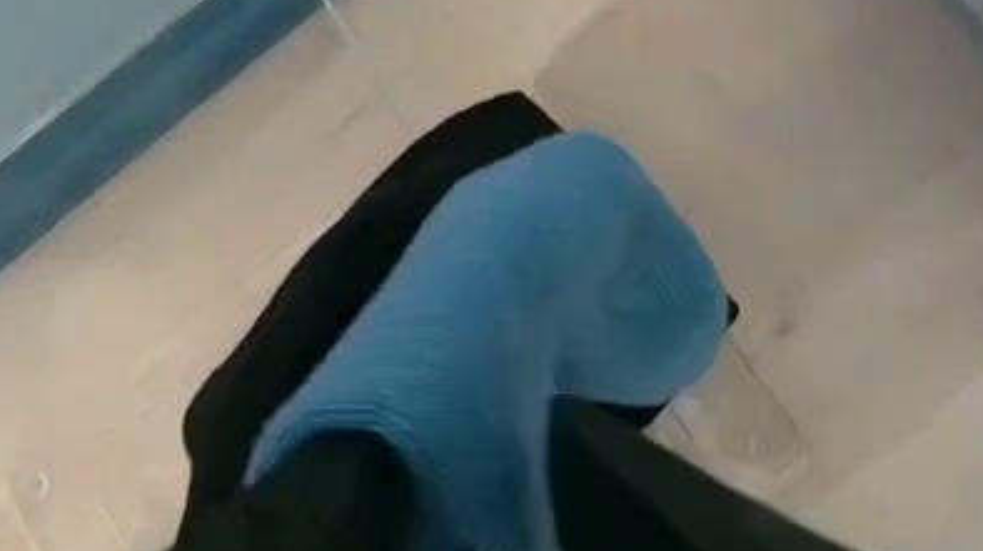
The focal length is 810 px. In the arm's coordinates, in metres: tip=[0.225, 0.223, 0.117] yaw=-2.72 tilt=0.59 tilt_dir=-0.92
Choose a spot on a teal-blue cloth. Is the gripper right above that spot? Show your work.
Teal-blue cloth: pixel (537, 312)
Where the gripper would land: (455, 423)
Offset right in the image ~ 0.012 m
Offset up in the image ~ 0.013 m
Image right, in the arm's axes = (cos(yaw), sin(yaw)) = (cos(-2.72), sin(-2.72)) = (-0.912, -0.409)
Image up, in the arm's axes = (-sin(yaw), cos(yaw)) = (0.409, -0.912)
Move = offset right * image right + offset up * image up = 0.012 * (-0.912, -0.409) + 0.013 * (0.409, -0.912) = (-0.006, -0.017) m
New position = tip + move = (0.225, 0.223) + (-0.006, -0.017) = (0.219, 0.206) m
Length of the move = sqrt((-0.006)**2 + (-0.017)**2) = 0.018 m
Lined up (within 0.02 m)? 0.018 < 0.02, so yes
